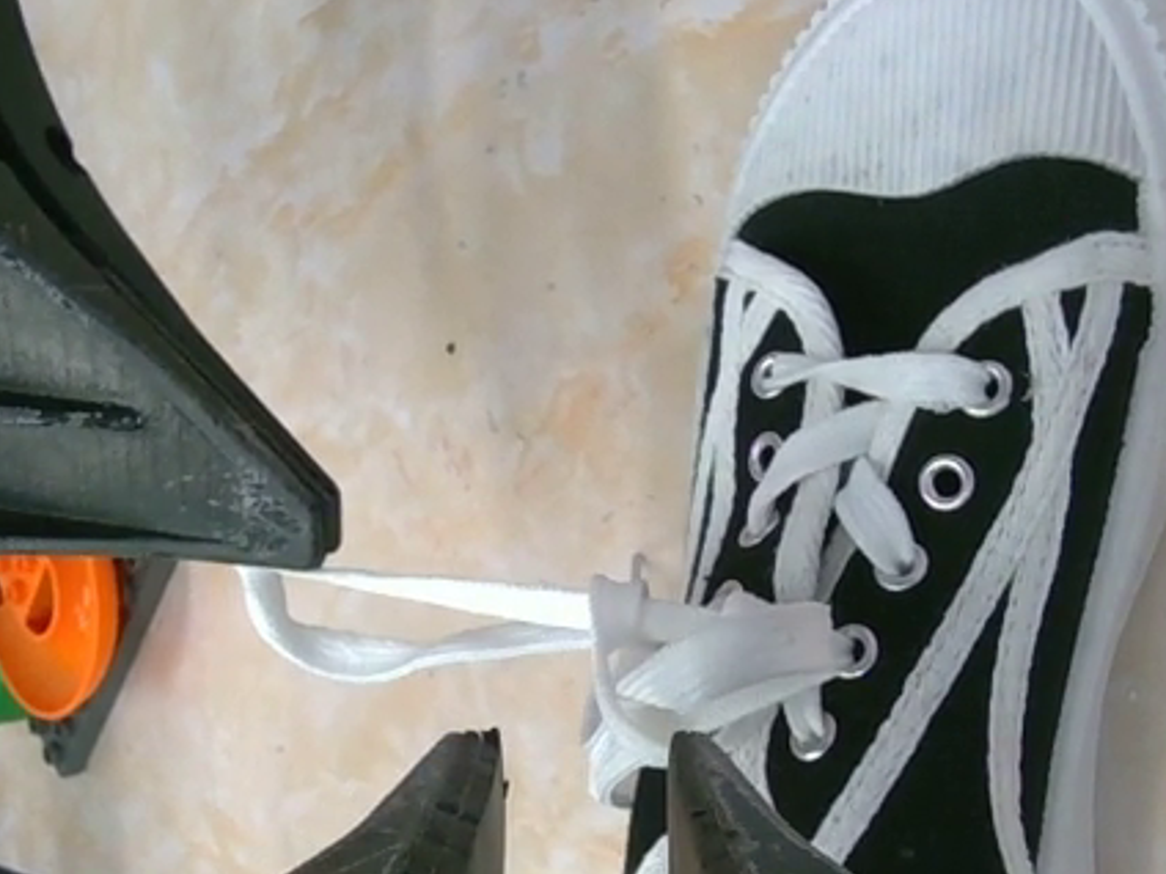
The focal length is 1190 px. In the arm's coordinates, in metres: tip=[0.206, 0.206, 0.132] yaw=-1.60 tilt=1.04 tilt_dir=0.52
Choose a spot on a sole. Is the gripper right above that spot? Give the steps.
Sole: at (1161, 39)
Going straight down, the gripper lands at: (794, 711)
Offset right in the picture: about 0.045 m
Offset up in the picture: about 0.102 m
Picture right, in the arm's axes = (cos(yaw), sin(yaw)) = (cos(-1.60), sin(-1.60)) = (-0.029, -1.000)
Picture up, in the arm's axes = (-sin(yaw), cos(yaw)) = (1.000, -0.029)
Move = offset right * picture right + offset up * picture up = 0.045 * (-0.029, -1.000) + 0.102 * (1.000, -0.029) = (0.101, -0.048) m
Goal = tip + move = (0.206, 0.206) + (0.101, -0.048) = (0.307, 0.158) m
Length of the move = sqrt(0.101^2 + (-0.048)^2) = 0.112 m
Lined up (within 0.02 m)? 0.112 >= 0.02, so no
